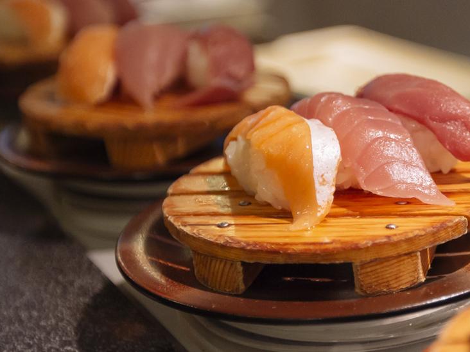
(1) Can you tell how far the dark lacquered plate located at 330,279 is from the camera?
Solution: 47.5 cm
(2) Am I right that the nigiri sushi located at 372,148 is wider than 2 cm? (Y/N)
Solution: Y
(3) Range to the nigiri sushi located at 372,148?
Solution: 48.8 cm
